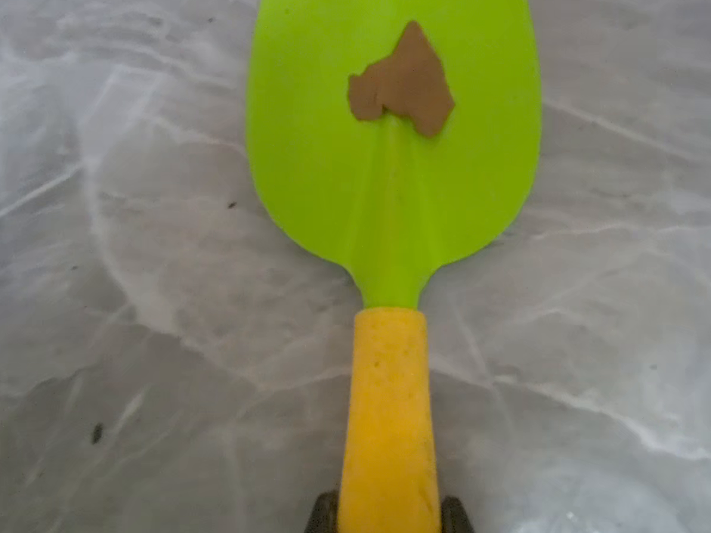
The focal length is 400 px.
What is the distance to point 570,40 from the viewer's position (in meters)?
0.114

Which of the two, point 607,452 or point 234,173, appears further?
point 234,173

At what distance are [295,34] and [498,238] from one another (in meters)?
0.075

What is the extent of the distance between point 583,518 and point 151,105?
153 millimetres

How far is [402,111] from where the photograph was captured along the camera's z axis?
111 millimetres

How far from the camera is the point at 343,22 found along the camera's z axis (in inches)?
4.54

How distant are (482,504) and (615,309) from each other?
0.058m

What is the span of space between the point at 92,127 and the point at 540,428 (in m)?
0.143

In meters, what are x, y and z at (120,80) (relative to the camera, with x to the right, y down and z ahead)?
(-0.066, -0.049, 0.123)

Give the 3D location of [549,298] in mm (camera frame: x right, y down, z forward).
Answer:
(51, 8, 101)

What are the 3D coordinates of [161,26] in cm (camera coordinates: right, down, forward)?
(-5.5, -6.4, 12.5)

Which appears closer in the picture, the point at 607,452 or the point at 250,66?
the point at 607,452

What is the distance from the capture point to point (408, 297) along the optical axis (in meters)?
0.100

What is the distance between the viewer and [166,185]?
0.380 feet

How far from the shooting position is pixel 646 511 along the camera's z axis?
0.292 feet

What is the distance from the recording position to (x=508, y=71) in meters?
0.108

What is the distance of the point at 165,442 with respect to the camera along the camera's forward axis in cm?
10.3

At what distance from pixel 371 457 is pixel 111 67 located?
0.403 feet

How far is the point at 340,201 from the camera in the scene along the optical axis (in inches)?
4.42

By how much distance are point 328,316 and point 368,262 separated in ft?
0.055
